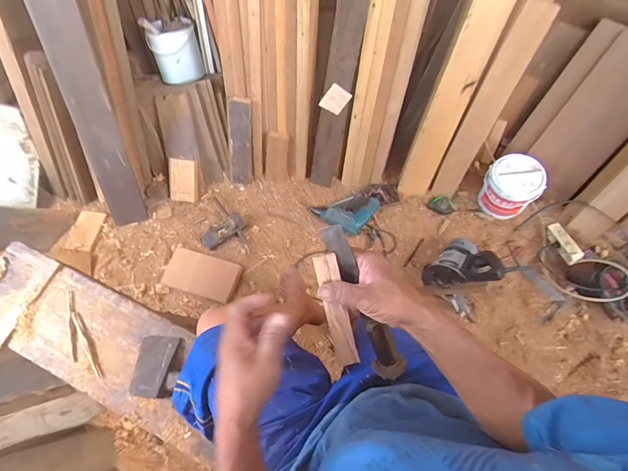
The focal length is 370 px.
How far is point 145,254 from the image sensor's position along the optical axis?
139.5cm

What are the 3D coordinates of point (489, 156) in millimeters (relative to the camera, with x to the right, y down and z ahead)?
(715, -321, 1495)

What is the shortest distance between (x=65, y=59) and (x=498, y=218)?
1578 mm

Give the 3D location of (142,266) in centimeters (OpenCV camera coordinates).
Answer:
(-64.6, 11.5, 138.1)

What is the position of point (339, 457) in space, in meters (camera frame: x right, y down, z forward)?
(0.029, 0.253, 0.417)

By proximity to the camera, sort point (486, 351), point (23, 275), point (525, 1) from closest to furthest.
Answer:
point (486, 351), point (23, 275), point (525, 1)

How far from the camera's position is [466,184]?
58.30 inches

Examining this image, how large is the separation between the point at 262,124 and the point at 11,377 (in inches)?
42.88

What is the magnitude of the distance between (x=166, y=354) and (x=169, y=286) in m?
0.715

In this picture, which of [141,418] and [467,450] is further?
[141,418]

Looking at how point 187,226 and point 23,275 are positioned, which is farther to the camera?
point 187,226

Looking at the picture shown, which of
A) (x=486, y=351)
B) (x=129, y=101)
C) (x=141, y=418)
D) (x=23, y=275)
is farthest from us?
(x=129, y=101)

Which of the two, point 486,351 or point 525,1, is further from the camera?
point 525,1

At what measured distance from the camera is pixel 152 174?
1474 mm

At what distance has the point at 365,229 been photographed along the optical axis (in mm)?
1426

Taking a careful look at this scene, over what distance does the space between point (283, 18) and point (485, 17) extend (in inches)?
21.73

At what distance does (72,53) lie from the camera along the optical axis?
1.037 m

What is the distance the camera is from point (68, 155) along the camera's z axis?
136.9 cm

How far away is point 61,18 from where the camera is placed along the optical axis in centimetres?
98.5

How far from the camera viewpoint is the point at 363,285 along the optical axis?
1.468ft

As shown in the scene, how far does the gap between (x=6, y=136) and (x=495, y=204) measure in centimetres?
182.9

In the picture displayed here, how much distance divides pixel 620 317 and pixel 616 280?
0.129m

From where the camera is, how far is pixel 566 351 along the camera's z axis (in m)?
1.273
